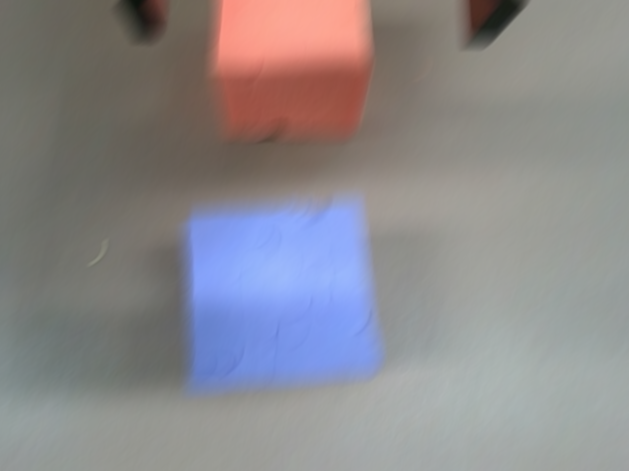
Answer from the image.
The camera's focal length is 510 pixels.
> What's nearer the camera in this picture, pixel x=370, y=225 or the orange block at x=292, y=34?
orange block at x=292, y=34
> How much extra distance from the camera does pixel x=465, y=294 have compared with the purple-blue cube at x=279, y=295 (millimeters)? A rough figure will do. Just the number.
63
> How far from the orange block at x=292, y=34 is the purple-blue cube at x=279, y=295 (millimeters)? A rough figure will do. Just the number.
102
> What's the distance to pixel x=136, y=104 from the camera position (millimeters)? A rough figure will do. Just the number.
249
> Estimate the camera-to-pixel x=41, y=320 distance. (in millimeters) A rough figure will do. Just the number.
221
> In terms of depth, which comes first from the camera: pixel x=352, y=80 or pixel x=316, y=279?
pixel x=316, y=279
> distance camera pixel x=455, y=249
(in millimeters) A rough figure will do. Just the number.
239
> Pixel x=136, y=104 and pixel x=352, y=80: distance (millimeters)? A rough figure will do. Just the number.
115
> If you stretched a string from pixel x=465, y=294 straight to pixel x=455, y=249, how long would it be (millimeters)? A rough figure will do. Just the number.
21
